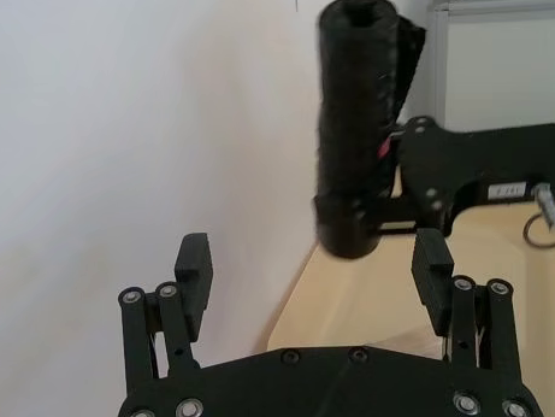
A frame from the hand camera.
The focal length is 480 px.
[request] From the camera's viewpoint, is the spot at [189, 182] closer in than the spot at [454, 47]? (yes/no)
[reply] yes
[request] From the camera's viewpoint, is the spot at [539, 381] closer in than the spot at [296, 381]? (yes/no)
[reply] no
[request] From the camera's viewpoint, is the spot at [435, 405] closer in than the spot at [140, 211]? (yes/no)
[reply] yes
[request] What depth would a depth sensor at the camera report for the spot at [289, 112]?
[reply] about 400 millimeters
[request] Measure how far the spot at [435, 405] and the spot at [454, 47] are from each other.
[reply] about 880 millimeters
